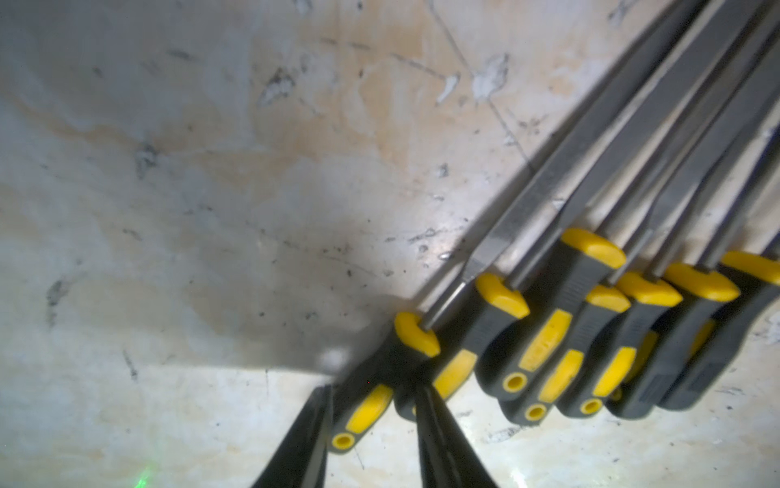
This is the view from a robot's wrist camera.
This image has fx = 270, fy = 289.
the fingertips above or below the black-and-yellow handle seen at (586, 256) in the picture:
Below.
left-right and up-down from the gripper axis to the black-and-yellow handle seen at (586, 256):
Right by 6 cm; up by 5 cm.
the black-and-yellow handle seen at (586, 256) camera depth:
8 cm.
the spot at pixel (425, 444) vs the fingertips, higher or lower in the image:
Lower.
